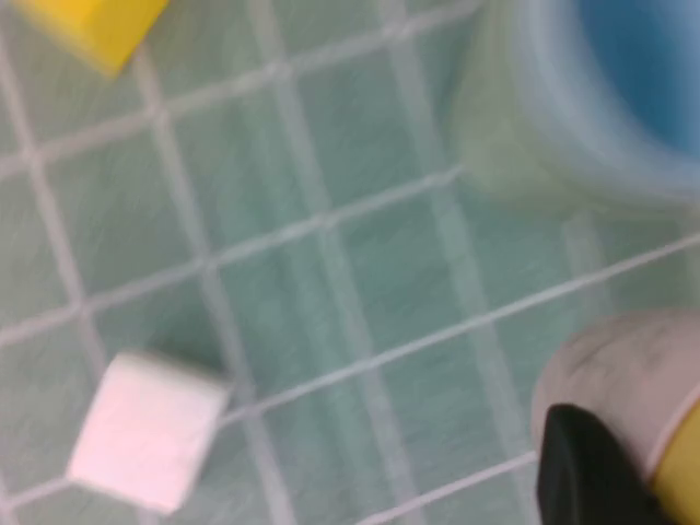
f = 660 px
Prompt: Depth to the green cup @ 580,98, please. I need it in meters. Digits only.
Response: 0.137

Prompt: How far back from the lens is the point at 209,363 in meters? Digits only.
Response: 0.232

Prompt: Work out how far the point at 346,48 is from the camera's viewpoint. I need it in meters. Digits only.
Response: 0.237

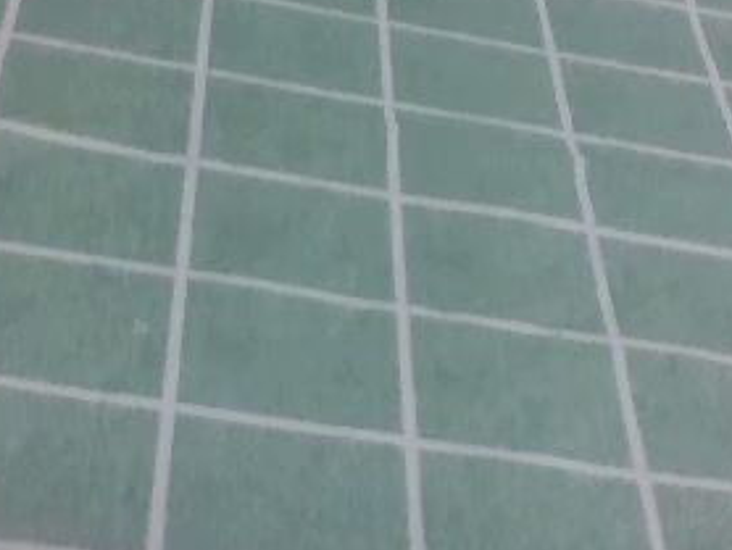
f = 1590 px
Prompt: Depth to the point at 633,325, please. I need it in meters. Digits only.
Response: 0.369

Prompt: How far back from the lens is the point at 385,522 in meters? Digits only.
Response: 0.303

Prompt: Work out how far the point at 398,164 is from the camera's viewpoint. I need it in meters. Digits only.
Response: 0.395

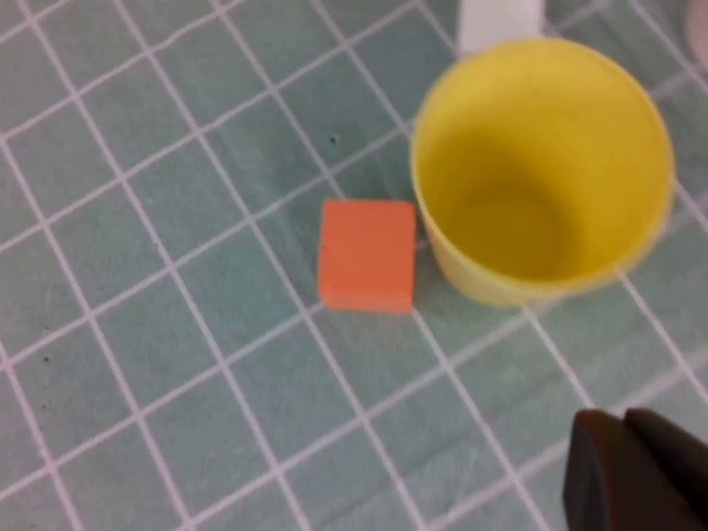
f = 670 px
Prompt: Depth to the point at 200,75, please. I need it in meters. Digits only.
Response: 0.322

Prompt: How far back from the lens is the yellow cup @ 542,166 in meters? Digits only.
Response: 0.281

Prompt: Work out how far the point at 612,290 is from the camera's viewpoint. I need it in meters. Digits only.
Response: 0.286

